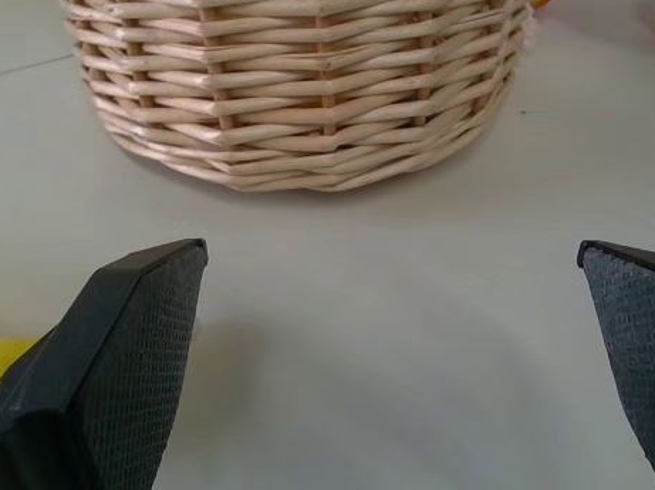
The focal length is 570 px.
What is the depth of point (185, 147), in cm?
18.9
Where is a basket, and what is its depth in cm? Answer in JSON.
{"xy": [301, 34], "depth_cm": 15.7}
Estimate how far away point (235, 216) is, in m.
0.205
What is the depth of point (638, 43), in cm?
31.9
